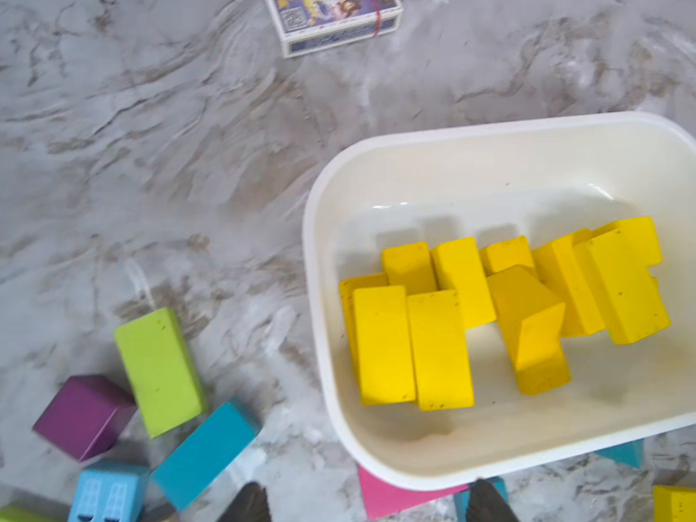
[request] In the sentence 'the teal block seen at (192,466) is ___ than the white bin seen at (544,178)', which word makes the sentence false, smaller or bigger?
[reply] bigger
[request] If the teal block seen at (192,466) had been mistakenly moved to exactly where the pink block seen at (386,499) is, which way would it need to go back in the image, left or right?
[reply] left
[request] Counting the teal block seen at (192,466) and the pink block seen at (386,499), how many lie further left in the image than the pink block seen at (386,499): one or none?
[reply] one
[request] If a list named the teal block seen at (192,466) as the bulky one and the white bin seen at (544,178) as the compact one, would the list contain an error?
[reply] yes
